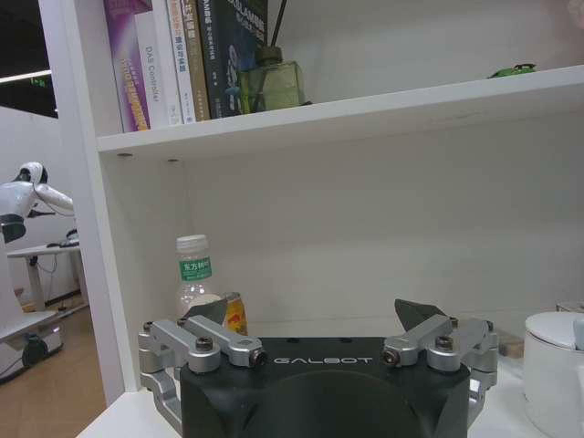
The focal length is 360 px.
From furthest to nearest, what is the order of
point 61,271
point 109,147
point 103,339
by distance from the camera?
1. point 61,271
2. point 103,339
3. point 109,147

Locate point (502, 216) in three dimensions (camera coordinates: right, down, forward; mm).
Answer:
(358, -14, 609)

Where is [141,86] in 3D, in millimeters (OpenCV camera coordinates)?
(-211, -194, 500)

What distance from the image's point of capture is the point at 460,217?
620 mm

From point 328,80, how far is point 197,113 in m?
0.262

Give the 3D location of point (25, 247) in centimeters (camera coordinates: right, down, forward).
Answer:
(-267.7, 23.1, 357.3)

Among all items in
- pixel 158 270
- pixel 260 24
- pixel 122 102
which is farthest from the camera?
pixel 260 24

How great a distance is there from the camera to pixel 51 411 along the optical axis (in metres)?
1.869

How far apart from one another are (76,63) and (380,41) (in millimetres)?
465

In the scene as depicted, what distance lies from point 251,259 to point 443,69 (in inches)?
18.74

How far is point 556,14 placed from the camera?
56.1 centimetres

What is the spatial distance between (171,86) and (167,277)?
0.302 m

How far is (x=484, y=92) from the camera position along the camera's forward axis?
14.84 inches

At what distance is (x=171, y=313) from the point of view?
1.957ft

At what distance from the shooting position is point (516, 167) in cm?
59.6

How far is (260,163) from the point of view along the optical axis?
2.180 feet

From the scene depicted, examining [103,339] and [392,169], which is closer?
[392,169]

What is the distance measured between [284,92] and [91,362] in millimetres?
2575

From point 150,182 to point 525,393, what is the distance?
558 millimetres

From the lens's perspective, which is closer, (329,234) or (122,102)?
(122,102)

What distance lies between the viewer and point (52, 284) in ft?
12.977

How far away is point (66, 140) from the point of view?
729mm

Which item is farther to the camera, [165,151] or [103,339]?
[103,339]
